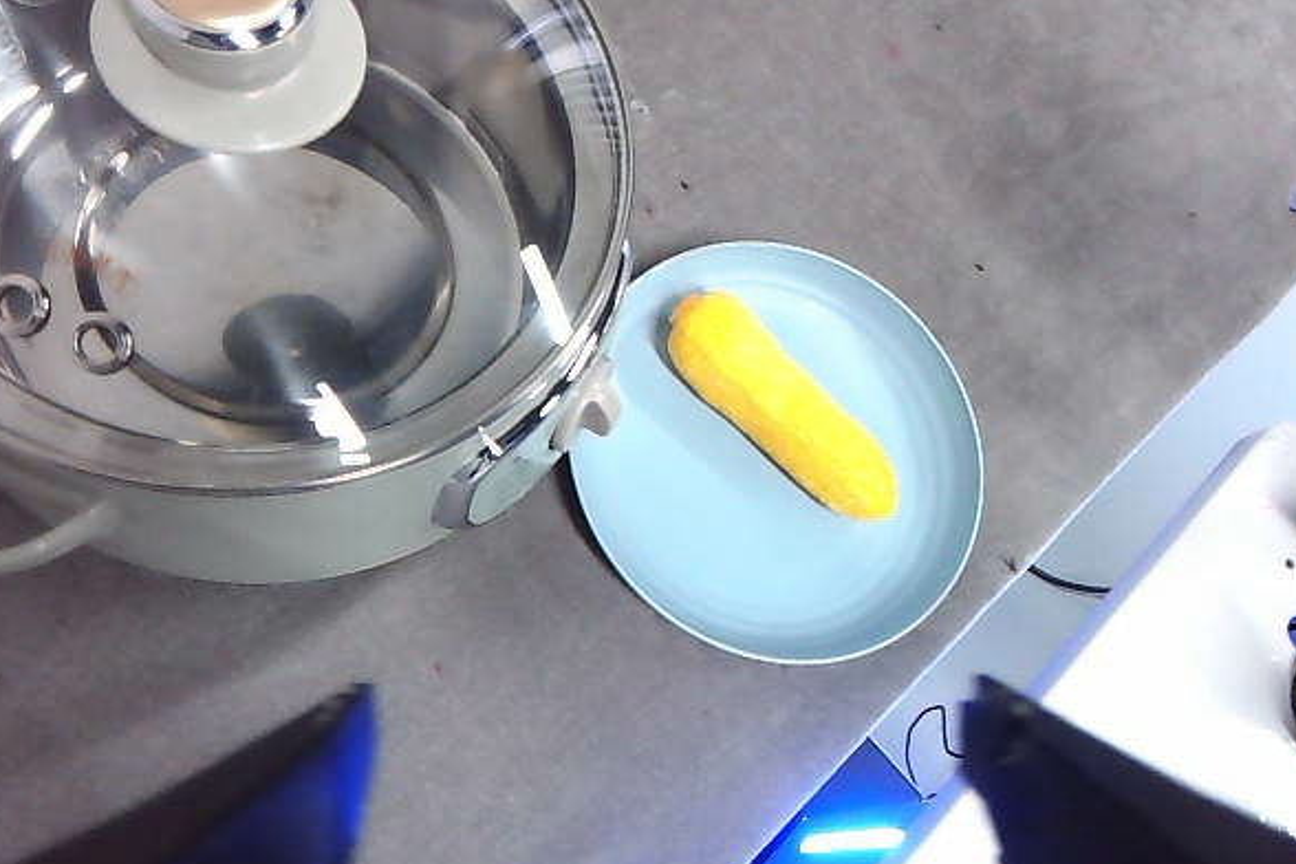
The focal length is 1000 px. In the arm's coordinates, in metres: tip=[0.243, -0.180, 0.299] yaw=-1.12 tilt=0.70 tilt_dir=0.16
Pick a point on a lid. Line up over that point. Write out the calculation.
Lid: at (278, 245)
Spot straight below the gripper: (505, 790)
Offset right in the picture ≈ -0.095 m
Offset up in the picture ≈ 0.184 m
Picture right, in the arm's axes = (cos(yaw), sin(yaw)) = (cos(-1.12), sin(-1.12)) = (0.436, -0.900)
Picture up, in the arm's axes = (-sin(yaw), cos(yaw)) = (0.900, 0.436)
Move = offset right × picture right + offset up × picture up = -0.095 × (0.436, -0.900) + 0.184 × (0.900, 0.436) = (0.124, 0.166) m
New position = tip + move = (0.243, -0.180) + (0.124, 0.166) = (0.367, -0.014) m
Length of the move = √(0.124² + 0.166²) = 0.207 m
Lined up to begin with (within 0.02 m)? 0.207 ≥ 0.02, so no
